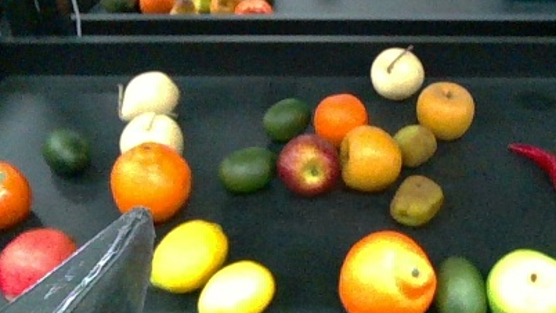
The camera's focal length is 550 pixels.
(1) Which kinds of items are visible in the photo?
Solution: Assorted fruits, a red chili pepper and a gripper finger
(2) the move, not forward, that aims the claw at the large round navel orange at (386, 283), in centimeters? No need to be exact.
Solution: right 4 cm / down 32 cm
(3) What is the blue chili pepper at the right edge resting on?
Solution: The pepper is red, not blue; it rests on a dark surface.
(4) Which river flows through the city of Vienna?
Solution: The Danube
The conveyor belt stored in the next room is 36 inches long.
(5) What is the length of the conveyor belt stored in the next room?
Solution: 36 inches
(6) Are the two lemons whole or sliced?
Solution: The two lemons are whole.
(7) In the direction the gripper is pointing, how far off is the large round navel orange at (386, 283), in centimeters? No need to be exact.
Solution: 28 cm
